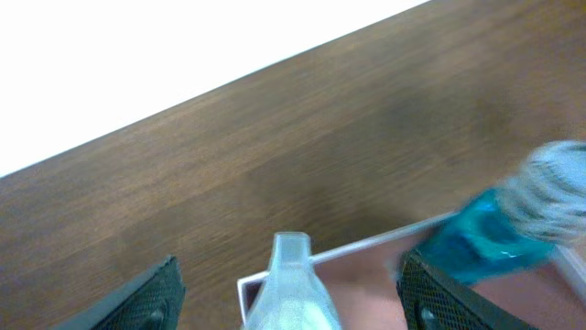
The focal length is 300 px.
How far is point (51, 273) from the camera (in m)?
0.297
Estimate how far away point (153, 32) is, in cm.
32.3
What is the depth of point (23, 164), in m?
0.372
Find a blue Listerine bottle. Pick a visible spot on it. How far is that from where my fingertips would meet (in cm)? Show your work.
Where the fingertips would meet: pixel (290, 270), depth: about 9.5 cm
Blue Listerine bottle: pixel (497, 239), depth: about 13.6 cm
Ahead = object depth - fingertip depth = 13.6 - 9.5 = 4.1 cm
Right of the fingertips: about 9.5 cm
Down from the fingertips: about 0.0 cm
Distance = sqrt(ahead^2 + right^2 + down^2) = sqrt(4.1^2 + 9.5^2 + 0.0^2) = 10.3 cm
